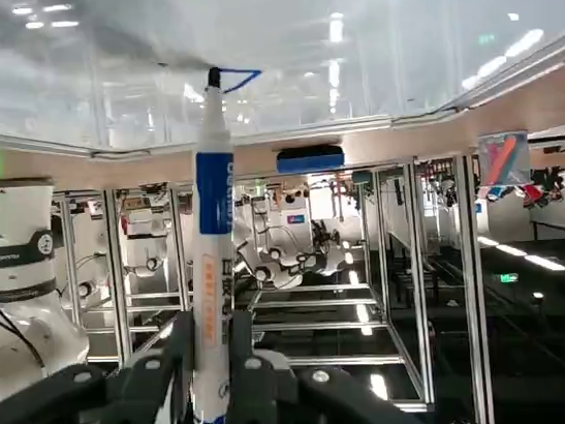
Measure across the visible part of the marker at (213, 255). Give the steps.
True span ~ 1.3 cm
Endpoints: (194, 255), (232, 255)
Span in the image = 232 - 194 = 38 px
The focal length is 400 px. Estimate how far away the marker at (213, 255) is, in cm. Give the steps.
Distance = focal length * true span / span in the image = 400 * 1.3 / 38 = 13.7 cm
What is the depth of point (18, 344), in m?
0.697
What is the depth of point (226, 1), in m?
0.098
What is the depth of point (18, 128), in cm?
22.0
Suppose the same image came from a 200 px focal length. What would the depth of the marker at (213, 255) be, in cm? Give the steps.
Distance = focal length * true span / span in the image = 200 * 1.3 / 38 = 6.8 cm
